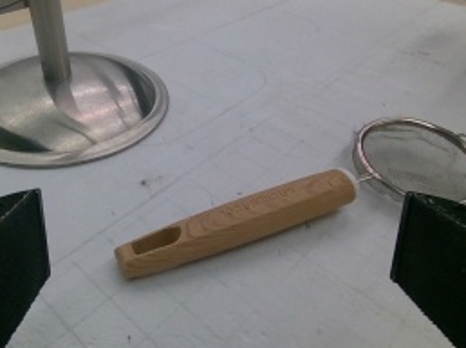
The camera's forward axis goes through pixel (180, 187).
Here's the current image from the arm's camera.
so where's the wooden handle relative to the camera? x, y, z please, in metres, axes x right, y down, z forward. (0.048, 0.009, 0.186)
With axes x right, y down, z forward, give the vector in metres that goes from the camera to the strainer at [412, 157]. (0.146, -0.019, 0.246)
